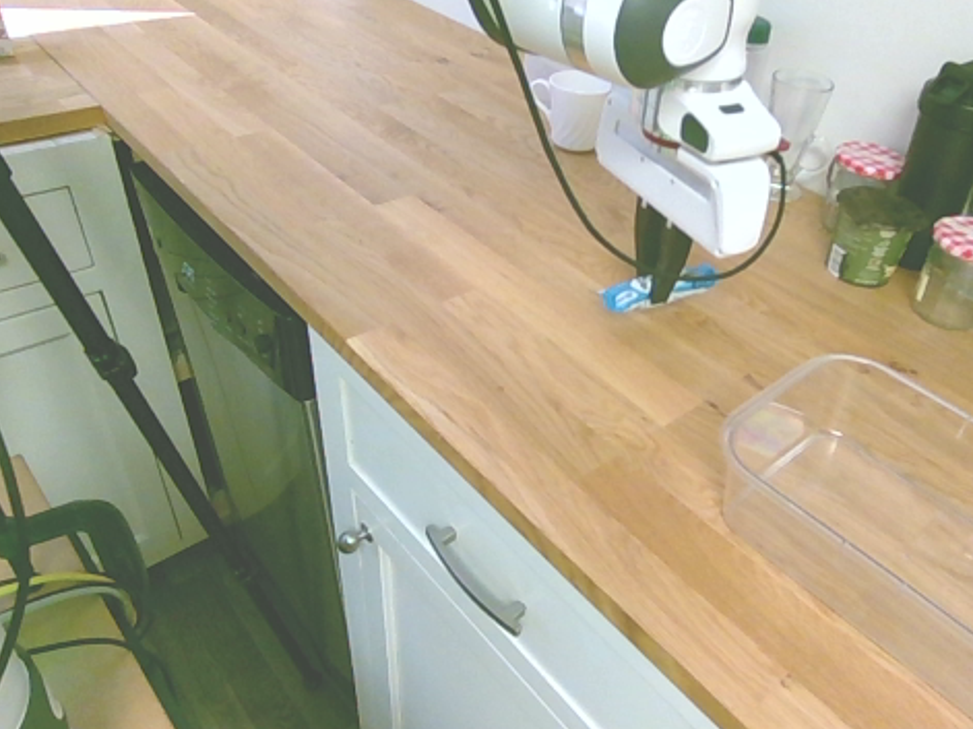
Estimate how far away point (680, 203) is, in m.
0.647
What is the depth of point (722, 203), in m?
0.593
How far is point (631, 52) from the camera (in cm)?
50.2
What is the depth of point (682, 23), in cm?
50.6
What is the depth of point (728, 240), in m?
0.608
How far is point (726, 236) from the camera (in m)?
0.606
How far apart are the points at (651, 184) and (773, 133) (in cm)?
12.1
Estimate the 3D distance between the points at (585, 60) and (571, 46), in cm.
1.3
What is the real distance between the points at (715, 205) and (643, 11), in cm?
16.3
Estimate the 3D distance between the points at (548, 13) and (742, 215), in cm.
20.1
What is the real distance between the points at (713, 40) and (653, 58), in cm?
5.4
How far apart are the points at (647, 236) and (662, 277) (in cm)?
3.9
